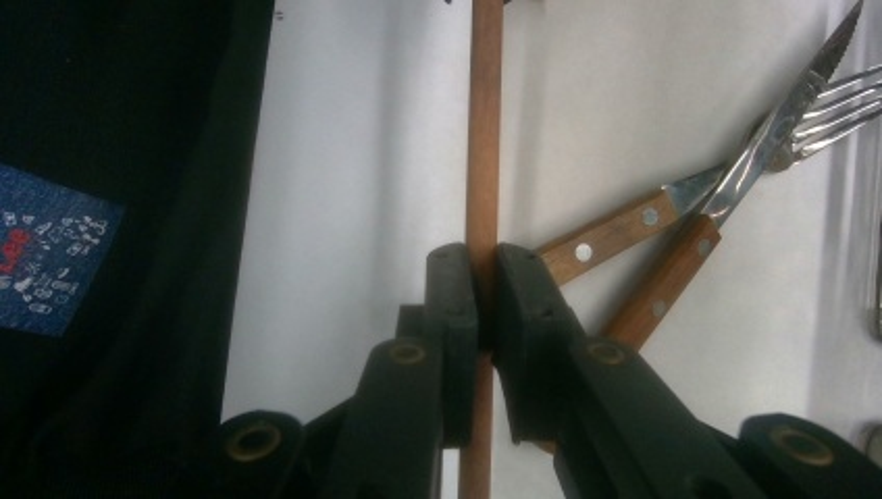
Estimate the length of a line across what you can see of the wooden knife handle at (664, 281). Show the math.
Physical span ≈ 1.3 cm
Edge pixels: (649, 270), (679, 293)
Span in pixels = sqrt((679 - 649)^2 + (293 - 270)^2) = 38 px
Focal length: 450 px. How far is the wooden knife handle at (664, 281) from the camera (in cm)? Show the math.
Distance from the camera = focal length * physical span / span in pixels = 450 * 1.3 / 38 = 15.4 cm
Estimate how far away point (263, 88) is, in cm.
14.5
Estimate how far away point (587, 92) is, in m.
0.163
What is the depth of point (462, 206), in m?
0.155
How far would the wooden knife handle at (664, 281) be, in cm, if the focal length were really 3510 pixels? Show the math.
Distance from the camera = focal length * physical span / span in pixels = 3510 * 1.3 / 38 = 120.1 cm
